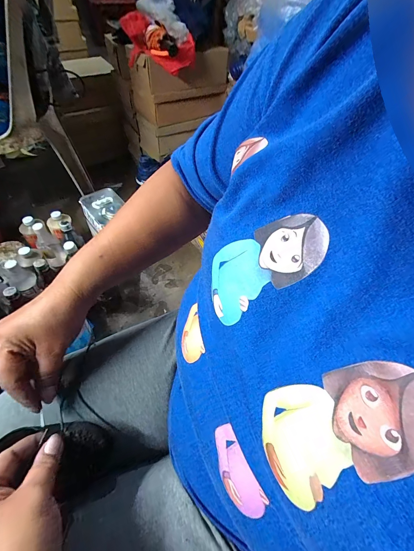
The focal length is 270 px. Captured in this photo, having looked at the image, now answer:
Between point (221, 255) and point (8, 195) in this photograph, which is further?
point (8, 195)

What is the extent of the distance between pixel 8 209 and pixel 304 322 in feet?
4.32

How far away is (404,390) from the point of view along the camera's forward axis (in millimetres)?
113

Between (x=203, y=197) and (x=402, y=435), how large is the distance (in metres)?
0.26

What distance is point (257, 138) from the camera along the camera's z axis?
204 mm

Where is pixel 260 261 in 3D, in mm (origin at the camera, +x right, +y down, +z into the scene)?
(34, -9, 170)

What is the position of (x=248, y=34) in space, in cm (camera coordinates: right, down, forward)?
(13.6, -78.7, 86.6)

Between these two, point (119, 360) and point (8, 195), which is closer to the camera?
point (119, 360)

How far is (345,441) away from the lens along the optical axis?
0.382ft

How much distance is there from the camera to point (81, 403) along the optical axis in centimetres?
29.9

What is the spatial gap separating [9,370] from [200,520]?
0.22 metres

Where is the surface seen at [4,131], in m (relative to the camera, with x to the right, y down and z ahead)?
(-0.520, -0.370, 0.694)

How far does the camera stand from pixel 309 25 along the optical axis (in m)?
0.17

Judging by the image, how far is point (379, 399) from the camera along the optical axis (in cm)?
11.6

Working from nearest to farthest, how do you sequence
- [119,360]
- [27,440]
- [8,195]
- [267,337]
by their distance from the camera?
[267,337]
[27,440]
[119,360]
[8,195]

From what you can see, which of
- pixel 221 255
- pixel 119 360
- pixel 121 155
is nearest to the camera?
pixel 221 255

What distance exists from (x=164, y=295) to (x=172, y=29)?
0.83 metres

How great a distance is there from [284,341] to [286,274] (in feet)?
0.13

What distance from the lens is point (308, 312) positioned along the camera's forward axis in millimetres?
151

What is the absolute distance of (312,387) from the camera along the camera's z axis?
133 mm

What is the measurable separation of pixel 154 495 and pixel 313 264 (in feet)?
0.90

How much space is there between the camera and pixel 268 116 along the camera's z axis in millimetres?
194

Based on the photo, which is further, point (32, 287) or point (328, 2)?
point (32, 287)
